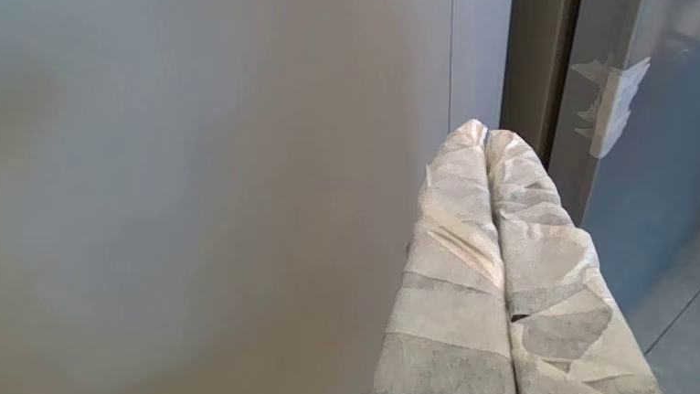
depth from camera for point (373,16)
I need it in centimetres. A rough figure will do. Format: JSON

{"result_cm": 35}

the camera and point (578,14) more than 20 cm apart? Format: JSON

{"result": true}

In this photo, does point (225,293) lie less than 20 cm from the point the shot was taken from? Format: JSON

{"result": false}

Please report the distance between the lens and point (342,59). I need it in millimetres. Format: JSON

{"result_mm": 353}

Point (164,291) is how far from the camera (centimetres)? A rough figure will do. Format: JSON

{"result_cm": 36}

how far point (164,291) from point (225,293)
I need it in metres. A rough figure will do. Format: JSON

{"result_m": 0.05}

